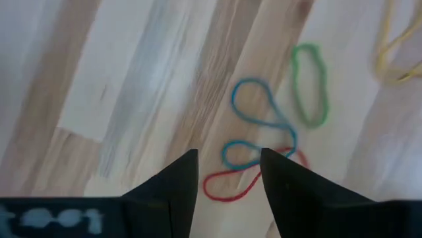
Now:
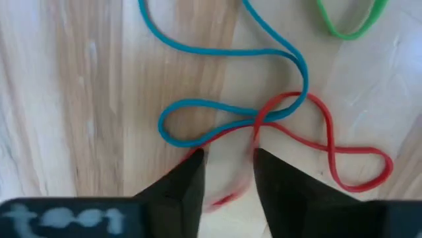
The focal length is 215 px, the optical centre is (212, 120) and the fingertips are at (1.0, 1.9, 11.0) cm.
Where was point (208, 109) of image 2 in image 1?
[247, 148]
